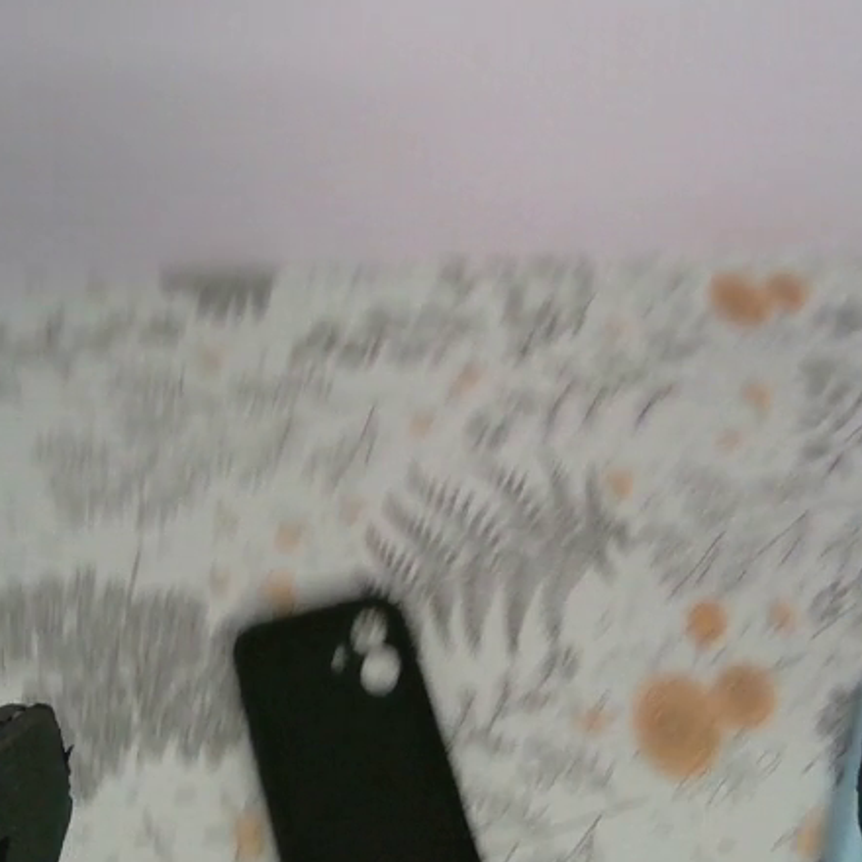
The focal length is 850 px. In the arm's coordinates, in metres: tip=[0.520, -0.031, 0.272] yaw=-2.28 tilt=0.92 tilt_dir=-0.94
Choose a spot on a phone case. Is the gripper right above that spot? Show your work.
Phone case: at (373, 833)
Spot straight below the gripper: (269, 825)
Offset right in the picture ≈ 0.041 m
Offset up in the picture ≈ -0.003 m
Picture right, in the arm's axes = (cos(yaw), sin(yaw)) = (cos(-2.28), sin(-2.28)) = (-0.651, -0.759)
Picture up, in the arm's axes = (-sin(yaw), cos(yaw)) = (0.759, -0.651)
Move = offset right × picture right + offset up × picture up = 0.041 × (-0.651, -0.759) + (-0.003) × (0.759, -0.651) = (-0.029, -0.029) m
New position = tip + move = (0.520, -0.031) + (-0.029, -0.029) = (0.491, -0.060) m
Distance to move = √((-0.029)² + (-0.029)²) = 0.041 m
Lined up (within 0.02 m)? 0.041 ≥ 0.02, so no
